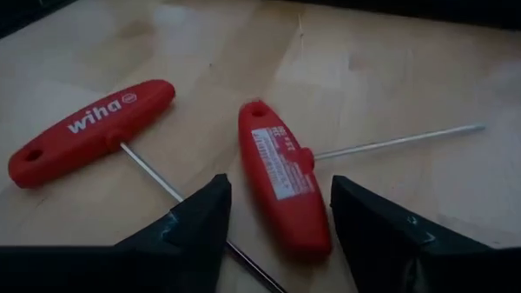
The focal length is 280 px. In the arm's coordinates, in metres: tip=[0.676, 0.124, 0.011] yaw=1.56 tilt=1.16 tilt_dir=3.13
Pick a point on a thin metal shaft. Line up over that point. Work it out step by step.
Thin metal shaft: at (240, 257)
Spot straight below the gripper: (281, 185)
Error right in the picture ≈ -0.016 m
Error up in the picture ≈ -0.023 m
Picture right, in the arm's axes = (cos(yaw), sin(yaw)) = (cos(1.56), sin(1.56)) = (0.011, 1.000)
Picture up, in the arm's axes = (-sin(yaw), cos(yaw)) = (-1.000, 0.011)
Move = error right × picture right + error up × picture up = -0.016 × (0.011, 1.000) + (-0.023) × (-1.000, 0.011) = (0.023, -0.016) m
New position = tip + move = (0.676, 0.124) + (0.023, -0.016) = (0.699, 0.108) m
Distance to move = √(0.023² + (-0.016)²) = 0.028 m
Lined up before moving (within 0.02 m)? 0.028 ≥ 0.02, so no
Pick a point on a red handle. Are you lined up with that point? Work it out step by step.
Red handle: at (87, 136)
Spot straight below the gripper: (281, 185)
Error right in the picture ≈ -0.084 m
Error up in the picture ≈ 0.023 m
Picture right, in the arm's axes = (cos(yaw), sin(yaw)) = (cos(1.56), sin(1.56)) = (0.011, 1.000)
Picture up, in the arm's axes = (-sin(yaw), cos(yaw)) = (-1.000, 0.011)
Move = error right × picture right + error up × picture up = -0.084 × (0.011, 1.000) + 0.023 × (-1.000, 0.011) = (-0.024, -0.084) m
New position = tip + move = (0.676, 0.124) + (-0.024, -0.084) = (0.652, 0.040) m
Distance to move = √((-0.024)² + (-0.084)²) = 0.087 m
Lined up (within 0.02 m)? 0.087 ≥ 0.02, so no
